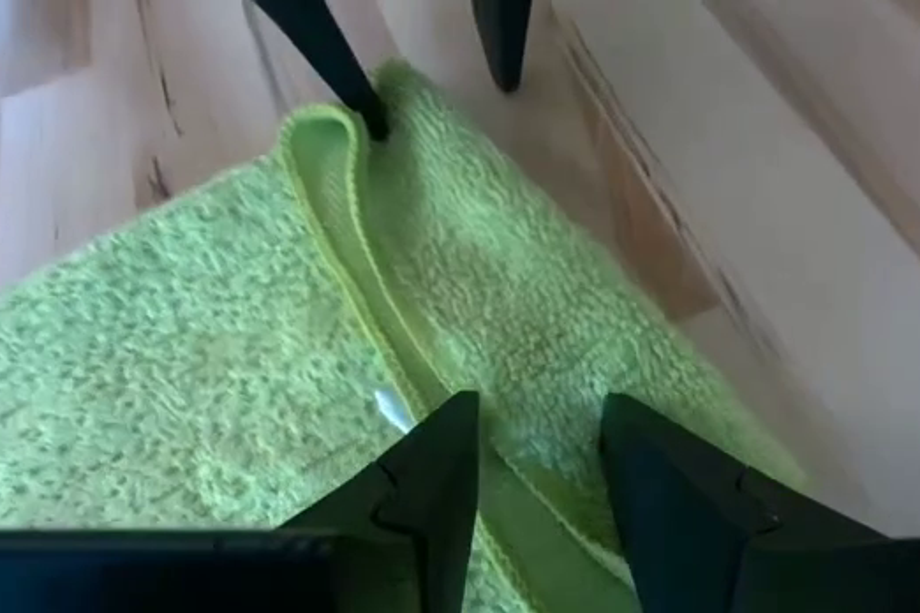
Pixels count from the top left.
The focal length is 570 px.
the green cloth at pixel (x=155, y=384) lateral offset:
left by 8.6 centimetres
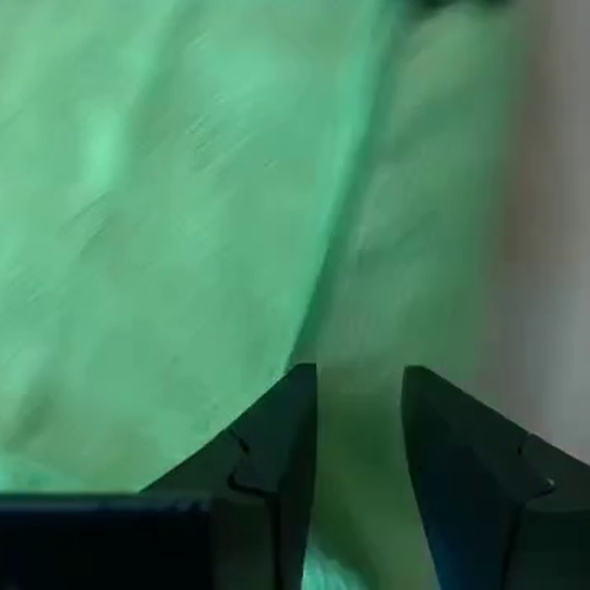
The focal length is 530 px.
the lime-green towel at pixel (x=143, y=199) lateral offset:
left by 5.7 centimetres
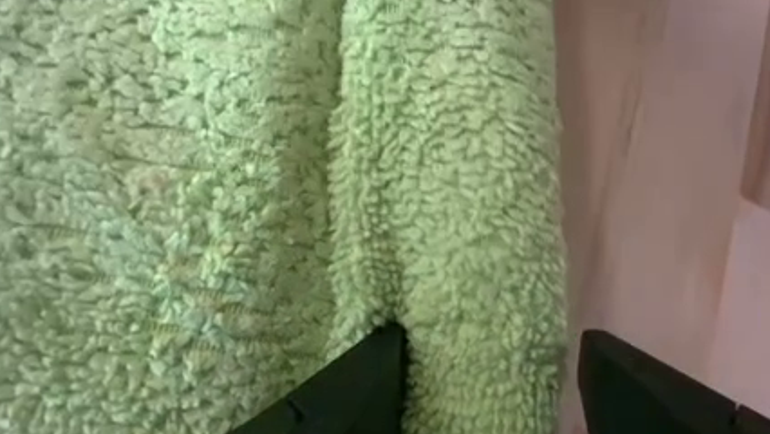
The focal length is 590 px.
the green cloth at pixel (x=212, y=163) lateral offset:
left by 5.1 centimetres
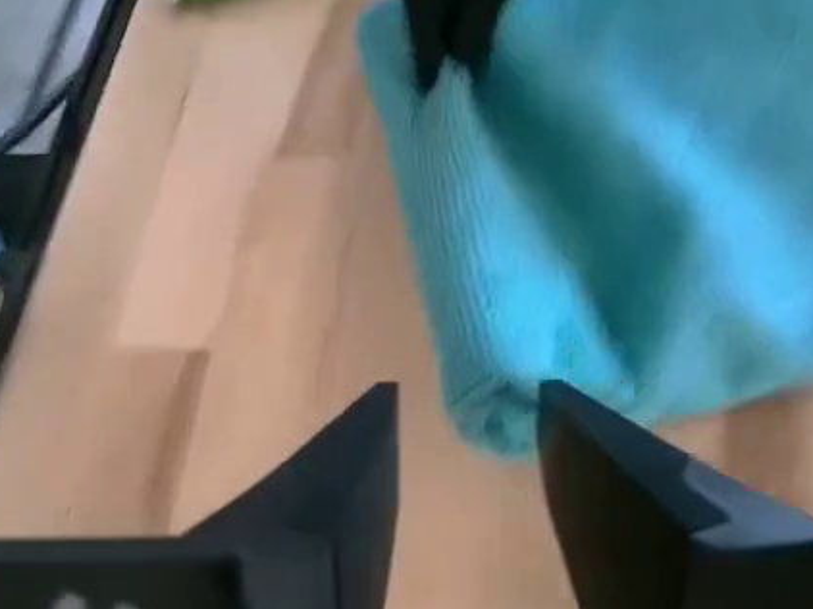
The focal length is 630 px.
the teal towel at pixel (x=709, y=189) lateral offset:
right by 5.8 centimetres
